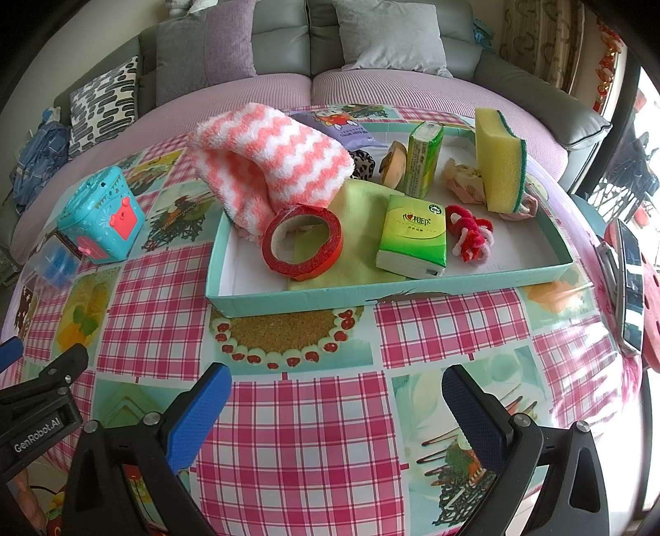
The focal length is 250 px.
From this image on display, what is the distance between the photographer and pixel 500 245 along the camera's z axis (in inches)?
7.47

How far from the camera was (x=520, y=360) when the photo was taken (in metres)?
0.143

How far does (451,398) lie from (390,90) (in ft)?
2.116

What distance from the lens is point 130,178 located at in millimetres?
298

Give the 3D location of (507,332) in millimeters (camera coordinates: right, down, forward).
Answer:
(128, 30, 155)

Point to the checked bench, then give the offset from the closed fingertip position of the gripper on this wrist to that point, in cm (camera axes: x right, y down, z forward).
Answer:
(305,417), offset (-1.8, 3.7, 0.5)

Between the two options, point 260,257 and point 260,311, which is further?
point 260,257

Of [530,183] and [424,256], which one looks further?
[530,183]

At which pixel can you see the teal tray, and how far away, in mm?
(371, 295), 155 mm

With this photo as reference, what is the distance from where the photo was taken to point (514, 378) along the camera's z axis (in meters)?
0.136

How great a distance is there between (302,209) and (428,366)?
136mm

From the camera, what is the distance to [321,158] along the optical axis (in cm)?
16.0

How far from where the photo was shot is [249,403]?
0.455 ft

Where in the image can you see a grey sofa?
(281,45)

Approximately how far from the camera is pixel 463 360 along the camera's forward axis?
0.148m

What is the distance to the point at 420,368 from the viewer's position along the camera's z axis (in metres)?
0.148

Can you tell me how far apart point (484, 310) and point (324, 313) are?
4.65 inches

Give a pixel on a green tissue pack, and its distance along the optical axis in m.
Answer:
(413, 235), 0.165 m

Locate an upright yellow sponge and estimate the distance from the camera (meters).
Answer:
(499, 161), 0.145 meters

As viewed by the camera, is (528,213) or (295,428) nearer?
(295,428)

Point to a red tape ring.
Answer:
[303,241]

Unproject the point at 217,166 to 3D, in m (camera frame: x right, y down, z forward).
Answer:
(-0.090, -0.096, 0.163)

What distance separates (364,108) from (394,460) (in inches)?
19.19
